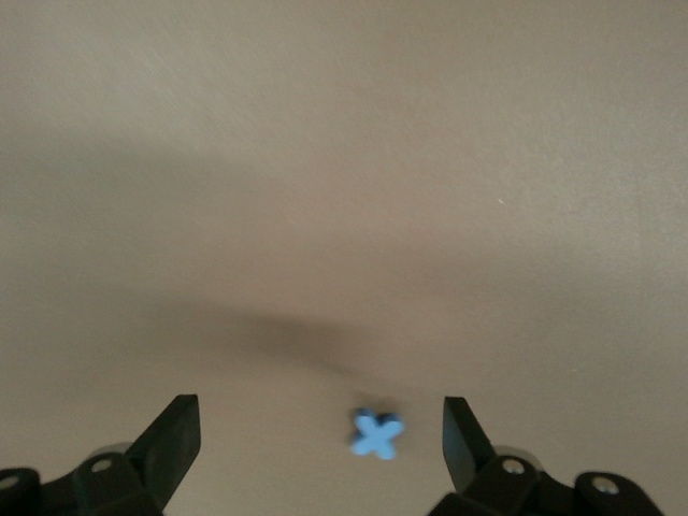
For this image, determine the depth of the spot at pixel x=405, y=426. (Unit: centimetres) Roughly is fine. 23 centimetres
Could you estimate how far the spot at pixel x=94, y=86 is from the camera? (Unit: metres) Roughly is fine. 0.20 metres
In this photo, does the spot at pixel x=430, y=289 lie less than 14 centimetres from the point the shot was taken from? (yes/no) no
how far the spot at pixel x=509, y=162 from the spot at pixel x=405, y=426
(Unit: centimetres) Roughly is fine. 15 centimetres
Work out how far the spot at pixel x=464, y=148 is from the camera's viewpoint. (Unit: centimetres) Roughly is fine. 20 centimetres
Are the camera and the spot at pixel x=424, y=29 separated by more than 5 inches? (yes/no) yes
